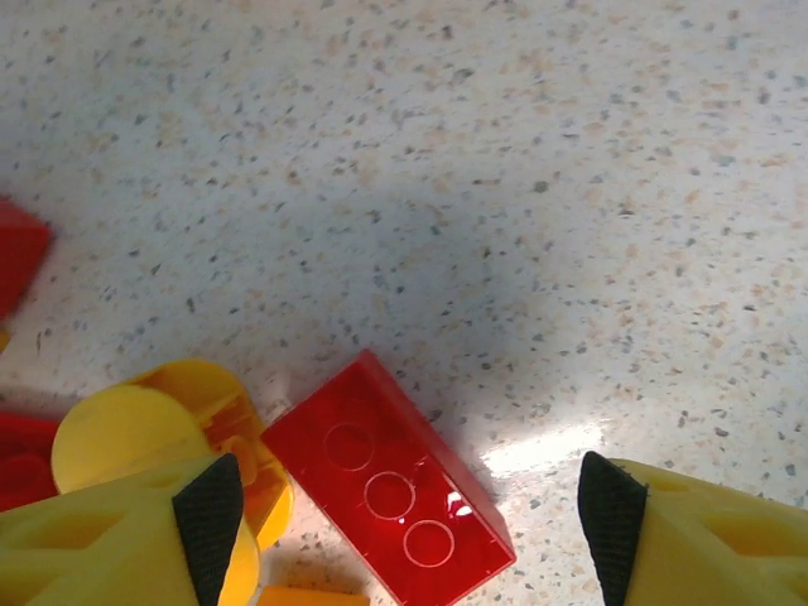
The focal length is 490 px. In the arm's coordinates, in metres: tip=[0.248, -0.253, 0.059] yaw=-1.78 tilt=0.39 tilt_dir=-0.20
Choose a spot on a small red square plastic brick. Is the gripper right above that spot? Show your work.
Small red square plastic brick: at (369, 460)
Spot straight below the gripper: (411, 436)
Error right in the picture ≈ -0.011 m
Error up in the picture ≈ -0.006 m
Picture right, in the arm's axes = (cos(yaw), sin(yaw)) = (cos(-1.78), sin(-1.78)) = (-0.208, -0.978)
Picture up, in the arm's axes = (-sin(yaw), cos(yaw)) = (0.978, -0.208)
Move = error right × picture right + error up × picture up = -0.011 × (-0.208, -0.978) + (-0.006) × (0.978, -0.208) = (-0.004, 0.012) m
Goal = tip + move = (0.248, -0.253) + (-0.004, 0.012) = (0.244, -0.241) m
Distance to move = √((-0.004)² + 0.012²) = 0.013 m
Lined up (within 0.02 m)? 0.013 < 0.02, so yes
